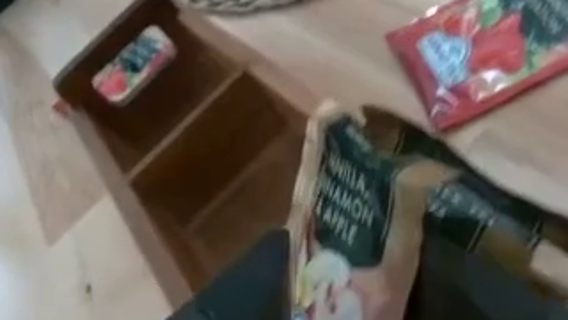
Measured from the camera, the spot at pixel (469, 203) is 0.104 metres away.
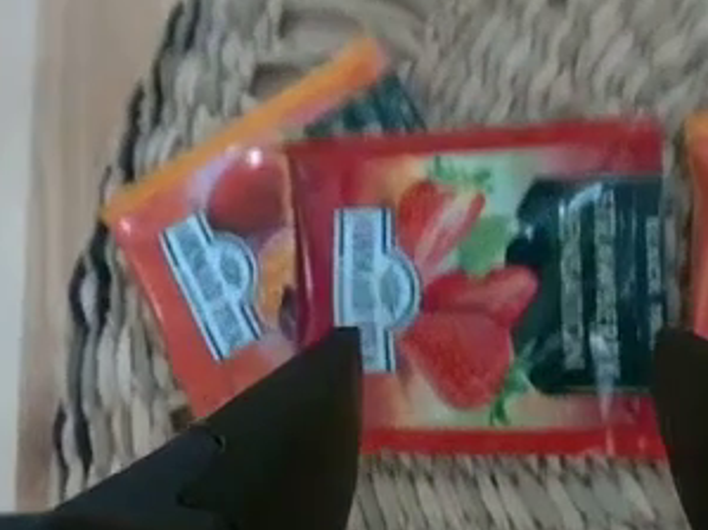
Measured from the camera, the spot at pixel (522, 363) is 0.145 metres away.
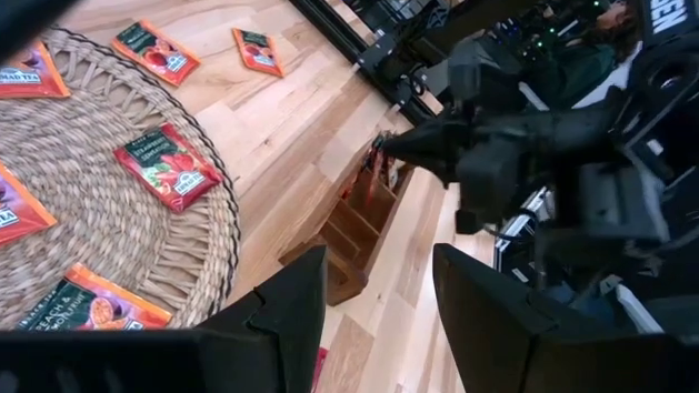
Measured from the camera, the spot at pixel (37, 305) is 0.227 metres away.
